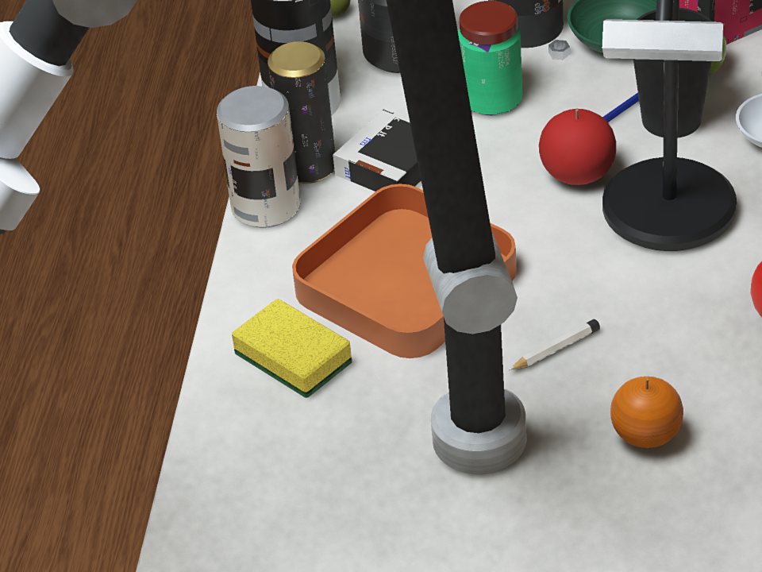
**Where along the depth axis is the can at (x=259, y=156), counting from the camera?**
2.06 m

**how long the can at (x=259, y=156) is?**
0.13 m

**Check the length of the sponge at (x=292, y=348).**
0.09 m

